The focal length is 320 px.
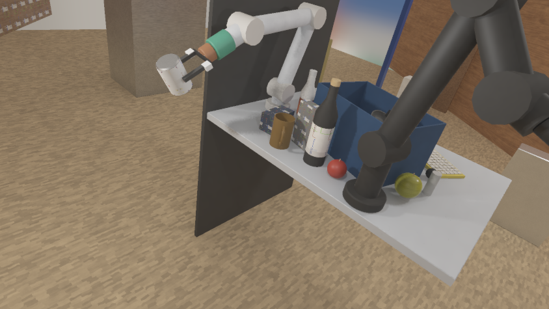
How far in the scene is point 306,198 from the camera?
7.011 ft

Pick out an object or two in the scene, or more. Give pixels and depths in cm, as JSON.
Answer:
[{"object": "box", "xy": [304, 123], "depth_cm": 116.6}, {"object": "can", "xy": [173, 74], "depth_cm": 95.3}, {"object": "cylinder", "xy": [432, 183], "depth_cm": 106.2}, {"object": "mug", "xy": [281, 131], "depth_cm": 113.6}]

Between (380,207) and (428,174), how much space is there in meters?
0.34

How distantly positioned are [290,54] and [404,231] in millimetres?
839

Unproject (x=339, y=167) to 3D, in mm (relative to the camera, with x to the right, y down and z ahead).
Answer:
(211, 42, 1043)

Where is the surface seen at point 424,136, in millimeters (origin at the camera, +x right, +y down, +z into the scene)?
(486, -57, 1046)

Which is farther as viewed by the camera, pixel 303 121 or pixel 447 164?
pixel 447 164

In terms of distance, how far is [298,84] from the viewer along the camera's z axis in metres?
1.69

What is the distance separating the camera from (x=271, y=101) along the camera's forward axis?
1454 mm

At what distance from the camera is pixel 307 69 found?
1691 mm

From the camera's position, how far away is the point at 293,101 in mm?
1591

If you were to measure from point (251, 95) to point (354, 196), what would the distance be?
2.410ft

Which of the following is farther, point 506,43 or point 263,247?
point 263,247

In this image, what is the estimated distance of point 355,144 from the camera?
1.08 meters

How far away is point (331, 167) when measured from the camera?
1051 millimetres

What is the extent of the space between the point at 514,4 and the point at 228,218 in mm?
1558

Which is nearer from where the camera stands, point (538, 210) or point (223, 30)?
point (223, 30)

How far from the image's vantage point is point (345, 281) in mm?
1620
